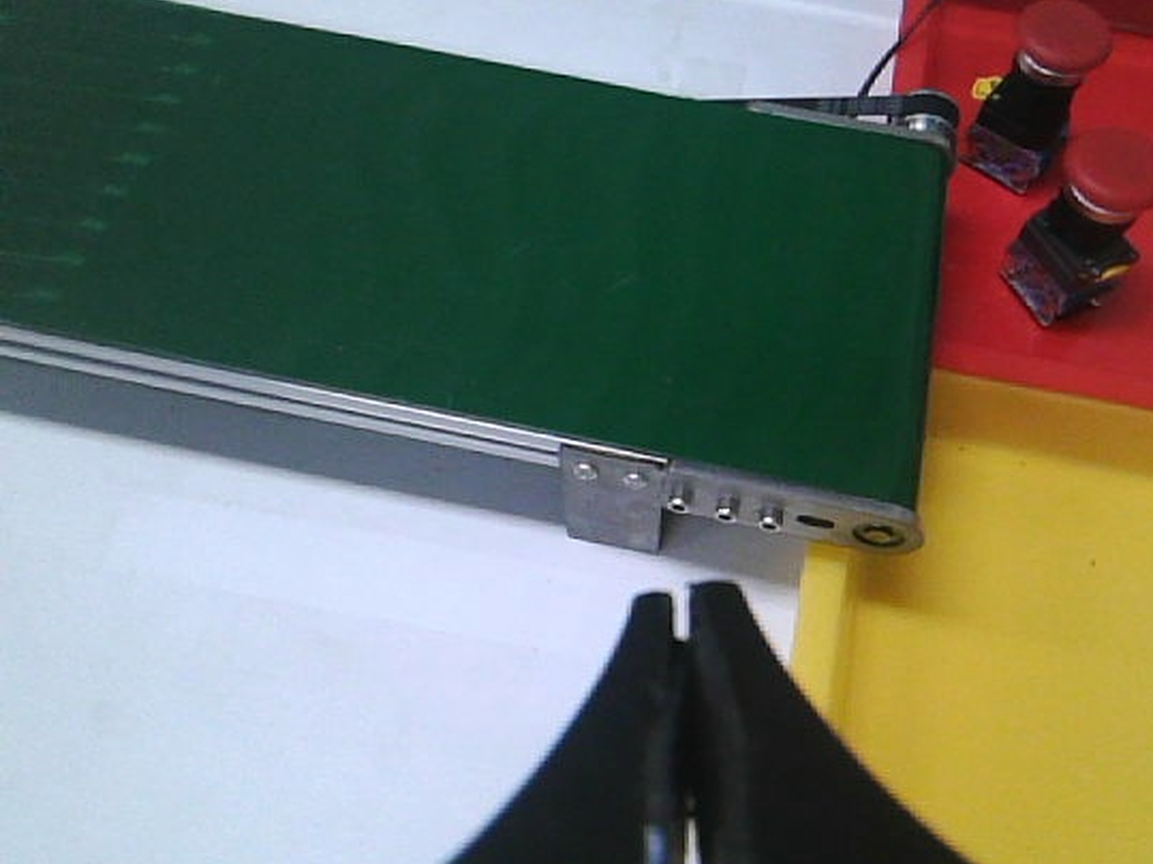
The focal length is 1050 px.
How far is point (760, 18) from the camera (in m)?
0.522
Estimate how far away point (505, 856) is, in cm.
6.7
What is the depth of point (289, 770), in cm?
33.5
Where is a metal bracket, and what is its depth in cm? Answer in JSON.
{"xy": [610, 488], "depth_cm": 33.5}
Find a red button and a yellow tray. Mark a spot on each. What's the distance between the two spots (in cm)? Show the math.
Red button: pixel (1062, 33), depth ~ 41.3 cm
Yellow tray: pixel (1109, 676), depth ~ 36.2 cm
Gap in the image plane ~ 23.6 cm
Depth gap = 41.3 - 36.2 = 5.1 cm
Distance = sqrt(gap in the image plane**2 + depth gap**2) = sqrt(23.6**2 + 5.1**2) = 24.1 cm
